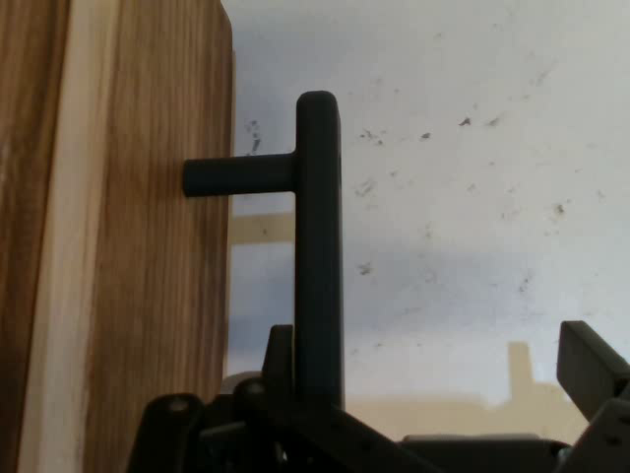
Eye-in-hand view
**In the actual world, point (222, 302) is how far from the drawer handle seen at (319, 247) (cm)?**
9 cm

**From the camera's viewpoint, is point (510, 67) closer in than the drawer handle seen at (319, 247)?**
no

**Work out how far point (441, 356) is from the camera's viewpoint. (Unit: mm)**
248 mm

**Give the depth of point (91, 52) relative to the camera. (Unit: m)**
0.17 m

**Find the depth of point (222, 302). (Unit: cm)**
27 cm

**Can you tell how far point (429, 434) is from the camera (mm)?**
242 mm

